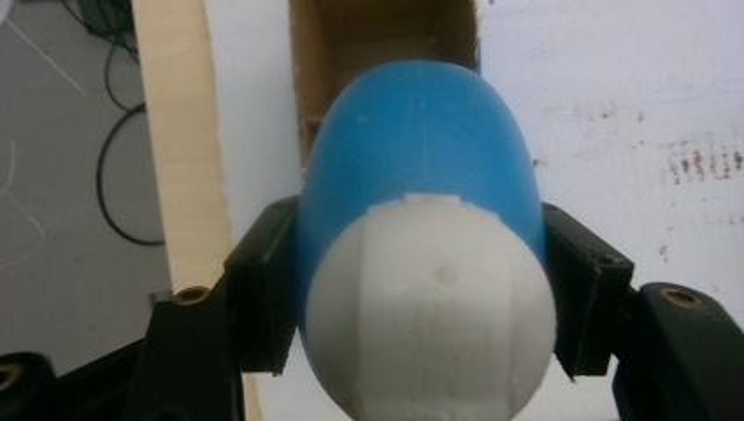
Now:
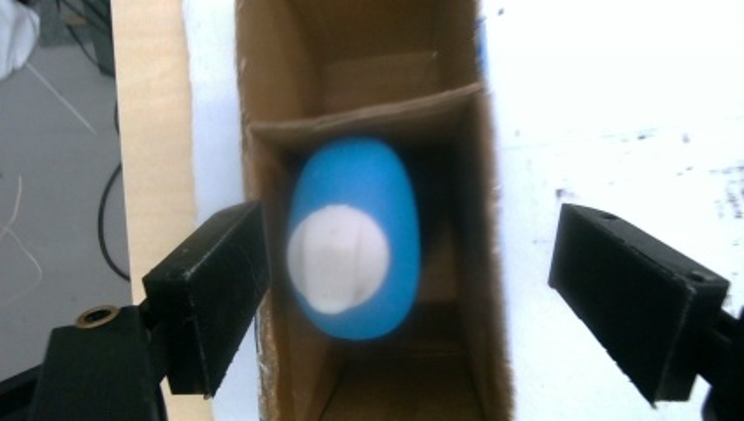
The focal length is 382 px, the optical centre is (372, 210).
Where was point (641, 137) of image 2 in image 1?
[605, 116]
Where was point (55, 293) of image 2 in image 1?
[59, 254]
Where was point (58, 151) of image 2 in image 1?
[50, 114]
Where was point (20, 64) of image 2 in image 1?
[1, 22]
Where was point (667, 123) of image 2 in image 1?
[627, 104]
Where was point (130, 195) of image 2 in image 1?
[160, 163]
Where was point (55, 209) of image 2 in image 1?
[52, 172]
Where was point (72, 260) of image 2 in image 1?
[74, 222]
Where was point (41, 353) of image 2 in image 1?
[51, 309]
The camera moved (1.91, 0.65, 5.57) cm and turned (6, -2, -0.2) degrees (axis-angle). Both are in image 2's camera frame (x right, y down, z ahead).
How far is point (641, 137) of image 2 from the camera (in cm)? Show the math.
In image 1: (605, 116)
Lens distortion: small
Without the rotation = (605, 116) rotated by (-6, 2, 0.2) degrees = (619, 157)
Shift in x = 619 − 641 = -22 px
Pixels from centre = 619 − 372 = 247 px
Depth = (focal length × move right − pixels from centre × move ahead) / shift = (382 × 1.91 − 247 × 5.57) / (-22) = (729.62 − 1375.79) / (-22) = -646.17 / (-22) = 29.4 cm
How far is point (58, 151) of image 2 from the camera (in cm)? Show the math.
In image 1: (50, 114)
Lens distortion: small
Without the rotation = (50, 114) rotated by (-6, 2, 0.2) degrees = (79, 157)
Shift in x = 79 − 58 = 21 px
Pixels from centre = 79 − 372 = -293 px
Depth = (focal length × move right − pixels from centre × move ahead) / shift = (382 × 1.91 − (-293) × 5.57) / 21 = (729.62 − (-1632.01)) / 21 = 2361.63 / 21 = 112.5 cm
